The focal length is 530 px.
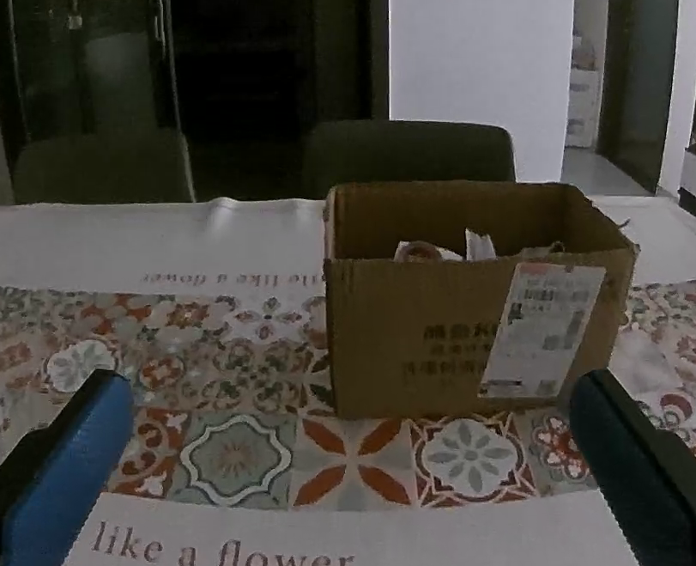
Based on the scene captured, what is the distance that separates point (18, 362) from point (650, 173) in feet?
11.258

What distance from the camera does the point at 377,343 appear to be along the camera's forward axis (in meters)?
0.388

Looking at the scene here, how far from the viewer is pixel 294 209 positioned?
82.4 centimetres

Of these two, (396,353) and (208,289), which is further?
(208,289)

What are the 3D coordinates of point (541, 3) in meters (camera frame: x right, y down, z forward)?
(0.606, -0.855, 1.395)

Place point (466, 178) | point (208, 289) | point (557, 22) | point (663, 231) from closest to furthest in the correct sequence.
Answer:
point (208, 289)
point (663, 231)
point (466, 178)
point (557, 22)

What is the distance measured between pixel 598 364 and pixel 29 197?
0.980 meters

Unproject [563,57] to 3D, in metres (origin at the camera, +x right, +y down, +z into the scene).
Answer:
(0.697, -0.707, 1.483)

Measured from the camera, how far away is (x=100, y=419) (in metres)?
0.096

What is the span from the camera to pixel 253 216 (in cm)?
80.4

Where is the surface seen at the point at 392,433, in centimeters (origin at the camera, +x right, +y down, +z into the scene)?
(3.6, 12.3, 41.9)

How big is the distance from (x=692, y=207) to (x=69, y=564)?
117.00 inches

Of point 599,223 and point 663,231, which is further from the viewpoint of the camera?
point 663,231

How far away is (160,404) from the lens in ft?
1.466

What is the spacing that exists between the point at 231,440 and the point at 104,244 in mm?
451

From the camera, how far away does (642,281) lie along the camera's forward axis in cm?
60.2

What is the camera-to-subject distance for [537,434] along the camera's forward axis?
0.407 metres

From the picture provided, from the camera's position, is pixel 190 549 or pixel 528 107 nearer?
pixel 190 549

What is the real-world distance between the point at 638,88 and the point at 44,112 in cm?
346.1

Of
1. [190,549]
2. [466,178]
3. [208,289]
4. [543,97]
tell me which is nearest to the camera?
[190,549]

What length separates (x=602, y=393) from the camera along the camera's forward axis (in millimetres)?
98

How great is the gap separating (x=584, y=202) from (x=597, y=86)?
11.747 ft

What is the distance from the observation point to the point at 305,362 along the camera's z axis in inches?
19.81
